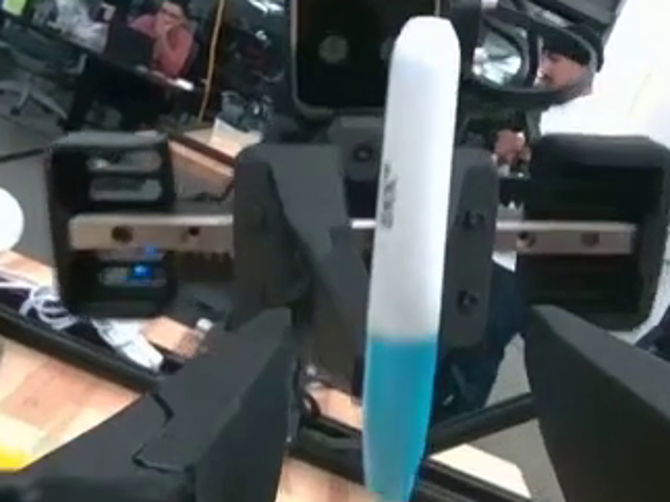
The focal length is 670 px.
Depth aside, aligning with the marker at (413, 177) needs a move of zero inches to the left and one inch up.
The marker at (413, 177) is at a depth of four inches.
